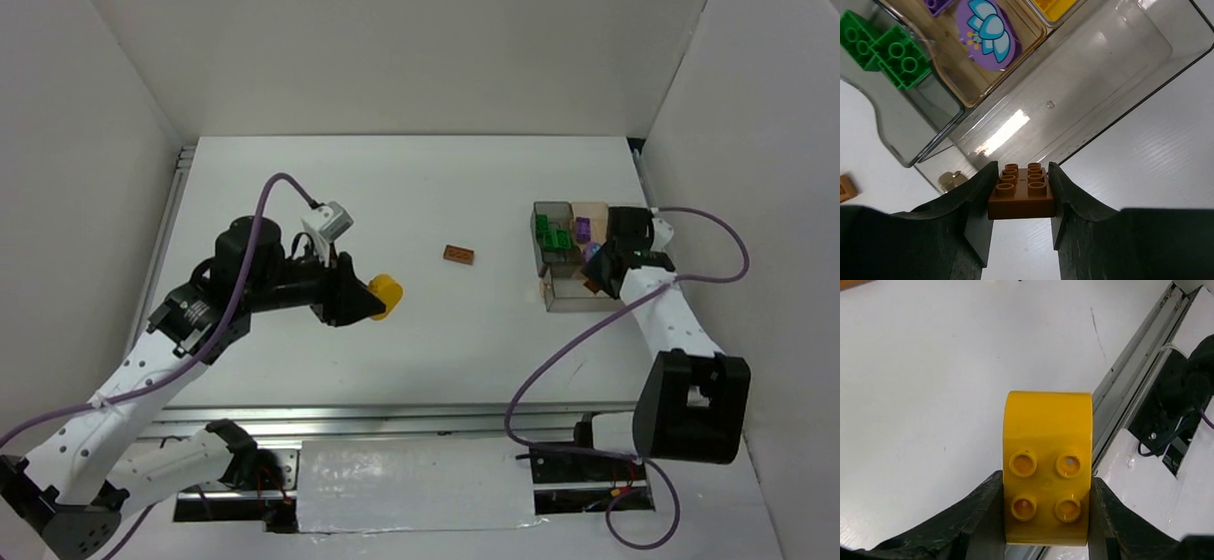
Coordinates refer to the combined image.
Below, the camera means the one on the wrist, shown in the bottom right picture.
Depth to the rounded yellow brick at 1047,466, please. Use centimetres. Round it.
13 centimetres

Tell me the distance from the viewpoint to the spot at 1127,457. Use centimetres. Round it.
51 centimetres

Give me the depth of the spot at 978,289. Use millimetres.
504 millimetres

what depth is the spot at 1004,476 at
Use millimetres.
129 millimetres

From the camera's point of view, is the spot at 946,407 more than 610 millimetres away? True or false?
false

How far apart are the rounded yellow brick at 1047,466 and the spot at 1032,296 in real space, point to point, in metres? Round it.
0.45 metres

